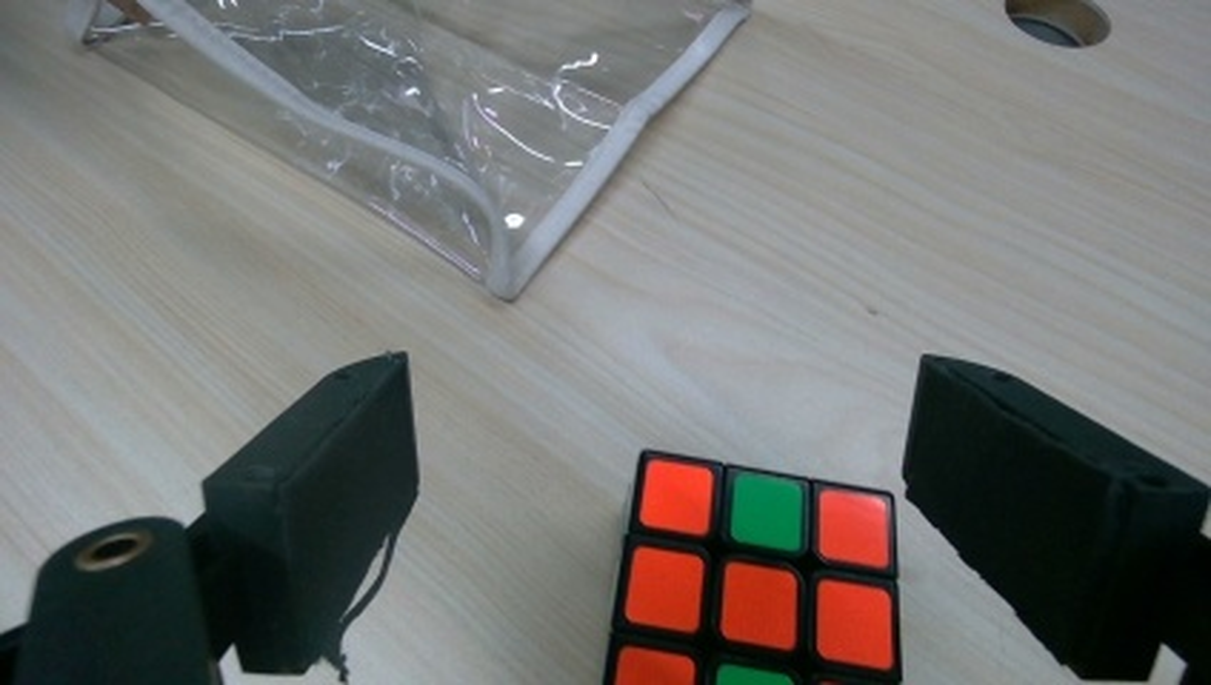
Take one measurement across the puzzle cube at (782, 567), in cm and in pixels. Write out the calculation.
True size ~ 5.6 cm
Edge pixels: (621, 567), (895, 567)
Apparent size = 895 - 621 = 274 px
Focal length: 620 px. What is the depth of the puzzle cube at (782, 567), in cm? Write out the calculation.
Distance = focal length * true size / apparent size = 620 * 5.6 / 274 = 12.7 cm
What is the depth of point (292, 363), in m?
0.207
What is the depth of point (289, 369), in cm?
20.6
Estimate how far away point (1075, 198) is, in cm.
24.8
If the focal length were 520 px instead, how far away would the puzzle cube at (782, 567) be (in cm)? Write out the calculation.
Distance = focal length * true size / apparent size = 520 * 5.6 / 274 = 10.6 cm
